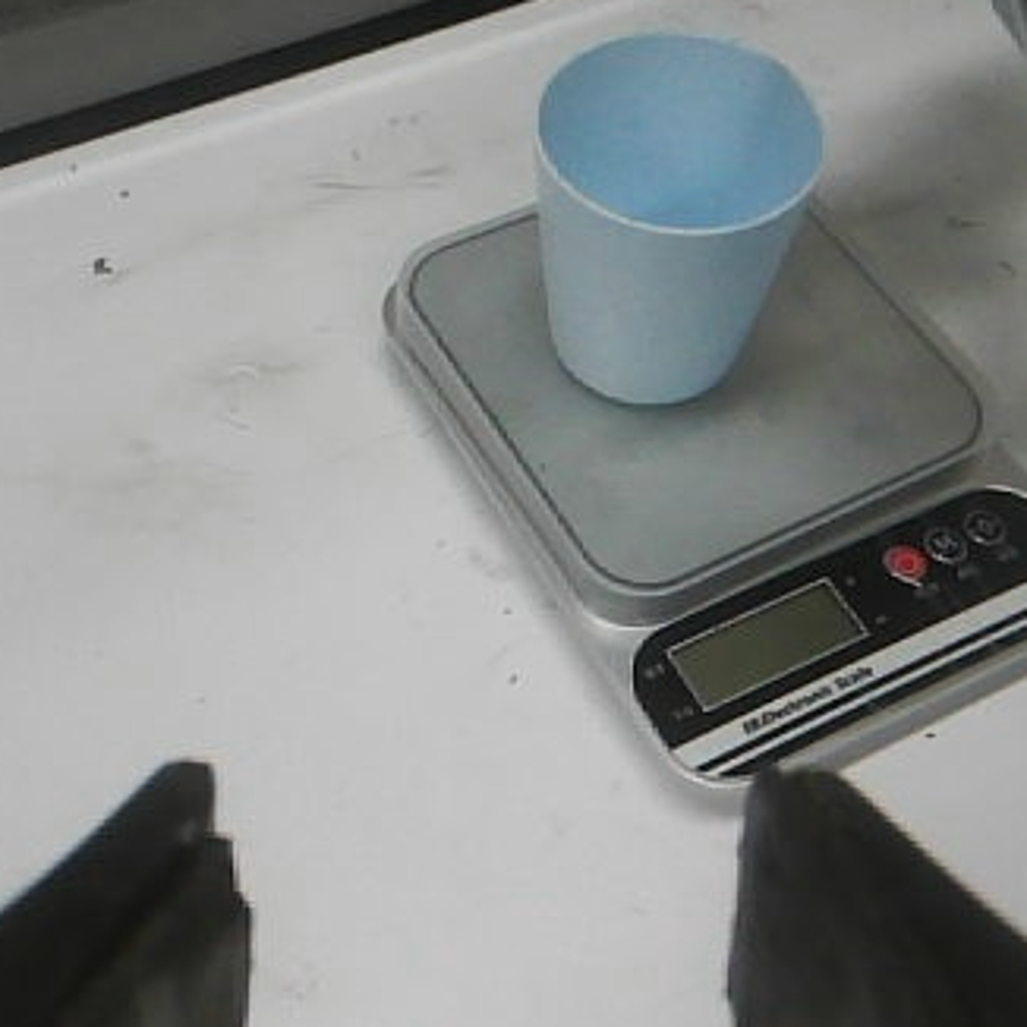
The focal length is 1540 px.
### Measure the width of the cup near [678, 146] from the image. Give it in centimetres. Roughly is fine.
Roughly 7cm.

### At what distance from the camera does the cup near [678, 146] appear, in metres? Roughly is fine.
Roughly 0.43m from the viewpoint.

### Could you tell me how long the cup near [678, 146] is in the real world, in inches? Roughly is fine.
close to 4in

